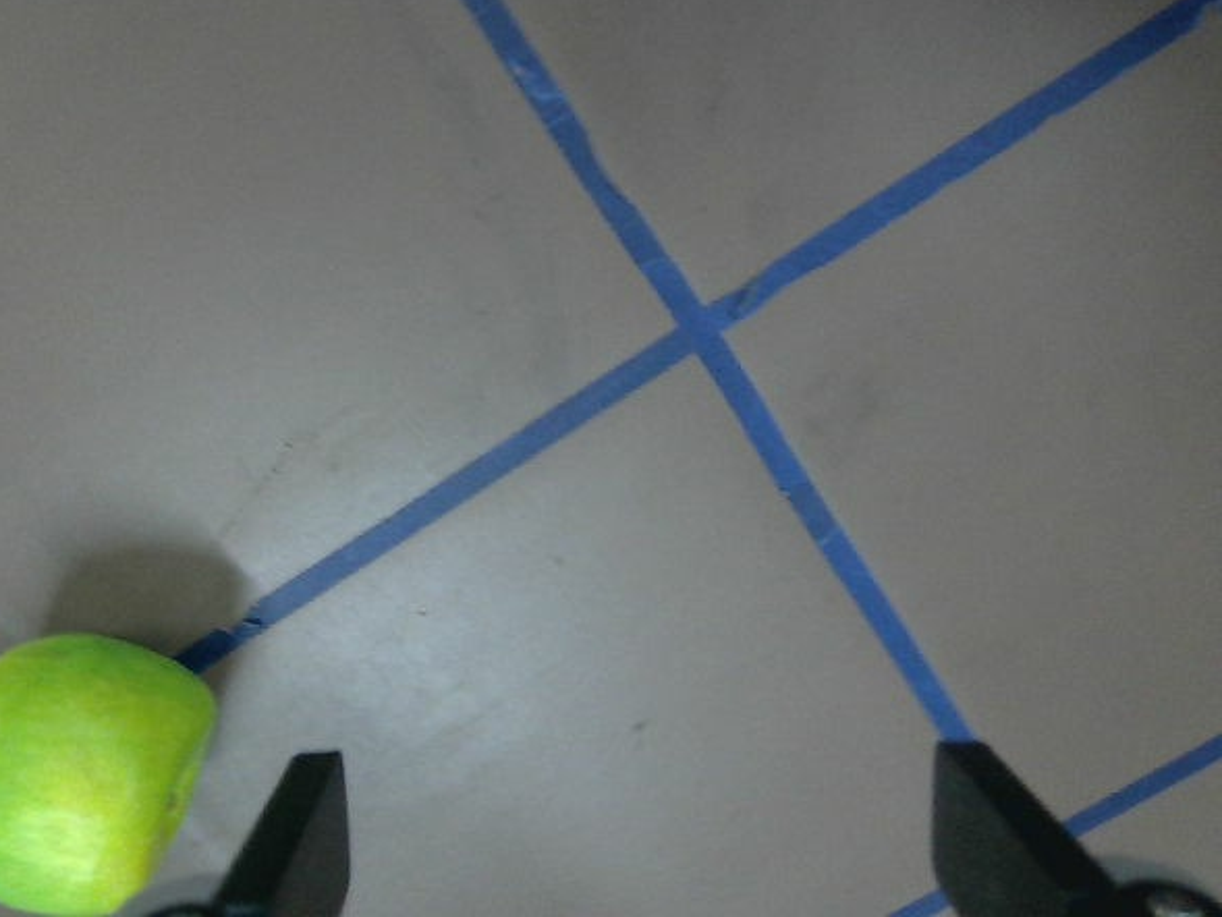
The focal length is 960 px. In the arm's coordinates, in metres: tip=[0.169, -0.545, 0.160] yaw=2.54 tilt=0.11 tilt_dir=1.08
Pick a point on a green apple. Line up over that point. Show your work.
Green apple: pixel (63, 772)
Where the gripper would land: (593, 490)
Gap right in the image ≈ -0.154 m
Gap up in the image ≈ -0.063 m
Image right, in the arm's axes = (cos(yaw), sin(yaw)) = (cos(2.54), sin(2.54)) = (-0.824, 0.566)
Image up, in the arm's axes = (-sin(yaw), cos(yaw)) = (-0.566, -0.824)
Move = gap right × image right + gap up × image up = -0.154 × (-0.824, 0.566) + (-0.063) × (-0.566, -0.824) = (0.163, -0.035) m
Target = tip + move = (0.169, -0.545) + (0.163, -0.035) = (0.332, -0.580) m
Length of the move = √(0.163² + (-0.035)²) = 0.167 m
Lined up before the move (within 0.02 m)? 0.167 ≥ 0.02, so no
